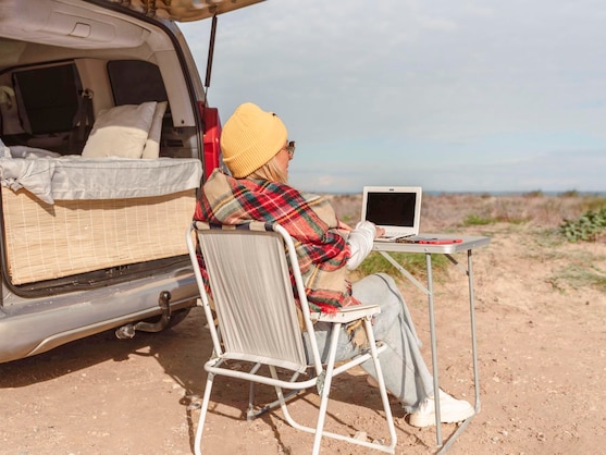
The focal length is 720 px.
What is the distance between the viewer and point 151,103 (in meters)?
4.46

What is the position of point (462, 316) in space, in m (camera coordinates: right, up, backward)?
(1.17, -0.65, -5.29)

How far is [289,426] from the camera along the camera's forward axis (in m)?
3.26

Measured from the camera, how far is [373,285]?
299 centimetres

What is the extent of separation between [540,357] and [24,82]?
431cm

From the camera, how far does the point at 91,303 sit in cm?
326

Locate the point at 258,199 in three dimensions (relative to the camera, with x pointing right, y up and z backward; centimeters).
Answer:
(-16, 10, -257)

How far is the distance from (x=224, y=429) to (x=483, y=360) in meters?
1.73

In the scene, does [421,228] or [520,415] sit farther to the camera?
[421,228]

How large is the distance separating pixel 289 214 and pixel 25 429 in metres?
1.59

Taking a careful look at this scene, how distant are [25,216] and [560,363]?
301cm

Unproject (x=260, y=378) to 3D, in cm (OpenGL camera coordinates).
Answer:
(-16, -55, -264)

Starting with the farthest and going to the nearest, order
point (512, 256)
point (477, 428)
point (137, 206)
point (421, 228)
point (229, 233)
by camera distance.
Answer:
1. point (421, 228)
2. point (512, 256)
3. point (137, 206)
4. point (477, 428)
5. point (229, 233)

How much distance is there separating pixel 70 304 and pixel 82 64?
2.51m

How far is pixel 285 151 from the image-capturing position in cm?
273

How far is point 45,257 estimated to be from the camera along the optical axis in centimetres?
326

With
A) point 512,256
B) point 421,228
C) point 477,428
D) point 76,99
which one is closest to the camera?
point 477,428

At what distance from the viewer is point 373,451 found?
2933 mm

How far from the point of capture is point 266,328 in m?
2.67

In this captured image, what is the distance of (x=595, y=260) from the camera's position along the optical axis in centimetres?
701

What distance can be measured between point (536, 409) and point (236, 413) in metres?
1.43

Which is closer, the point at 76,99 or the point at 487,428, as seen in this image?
the point at 487,428
